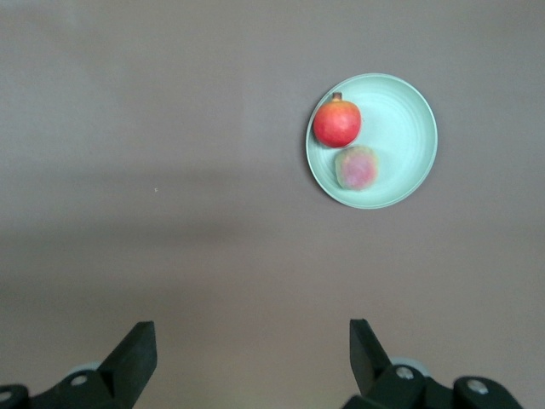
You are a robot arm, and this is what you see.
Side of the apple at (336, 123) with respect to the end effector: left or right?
right
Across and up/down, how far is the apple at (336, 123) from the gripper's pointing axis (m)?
right: 0.114 m, up: 0.149 m
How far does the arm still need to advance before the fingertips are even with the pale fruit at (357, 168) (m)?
0.387 m
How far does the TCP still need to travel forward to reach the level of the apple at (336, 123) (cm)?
38.5 cm
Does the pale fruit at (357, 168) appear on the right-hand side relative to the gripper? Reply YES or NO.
YES
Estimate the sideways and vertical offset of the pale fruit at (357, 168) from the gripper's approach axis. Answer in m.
right: 0.150 m, up: 0.077 m
